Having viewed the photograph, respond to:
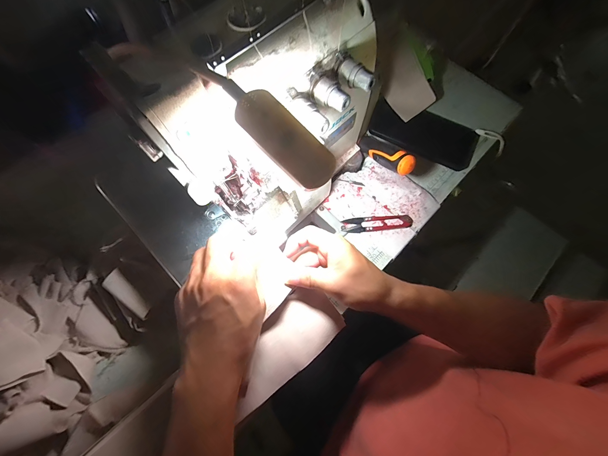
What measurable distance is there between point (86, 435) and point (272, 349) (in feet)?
0.778

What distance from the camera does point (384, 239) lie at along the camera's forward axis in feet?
1.290

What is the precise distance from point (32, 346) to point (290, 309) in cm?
28.3

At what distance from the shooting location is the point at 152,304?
0.311m

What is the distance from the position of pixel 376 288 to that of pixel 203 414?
17.1 cm

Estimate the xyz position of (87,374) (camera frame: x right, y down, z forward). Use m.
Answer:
(-0.259, 0.175, 0.313)

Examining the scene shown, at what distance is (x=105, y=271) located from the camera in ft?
1.067

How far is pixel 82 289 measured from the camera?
331 millimetres

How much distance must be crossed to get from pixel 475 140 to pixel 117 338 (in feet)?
2.009

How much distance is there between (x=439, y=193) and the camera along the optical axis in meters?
0.420

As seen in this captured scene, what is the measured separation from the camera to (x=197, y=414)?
0.189 m

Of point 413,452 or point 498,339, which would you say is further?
point 498,339

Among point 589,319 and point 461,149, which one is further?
point 461,149

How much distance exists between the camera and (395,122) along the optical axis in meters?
0.451

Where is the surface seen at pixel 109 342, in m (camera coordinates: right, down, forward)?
(-0.244, 0.143, 0.328)

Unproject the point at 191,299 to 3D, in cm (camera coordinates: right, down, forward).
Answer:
(-9.1, 5.7, 21.1)

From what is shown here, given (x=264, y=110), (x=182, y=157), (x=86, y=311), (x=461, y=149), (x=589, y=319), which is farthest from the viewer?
(x=461, y=149)

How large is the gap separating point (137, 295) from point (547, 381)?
0.413m

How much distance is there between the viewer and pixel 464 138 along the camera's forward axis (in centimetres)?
44.2

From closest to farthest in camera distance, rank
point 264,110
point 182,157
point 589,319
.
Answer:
point 264,110 < point 182,157 < point 589,319

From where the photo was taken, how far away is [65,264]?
35.3 centimetres

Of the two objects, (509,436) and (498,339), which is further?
(498,339)

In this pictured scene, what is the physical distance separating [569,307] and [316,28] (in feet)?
1.144
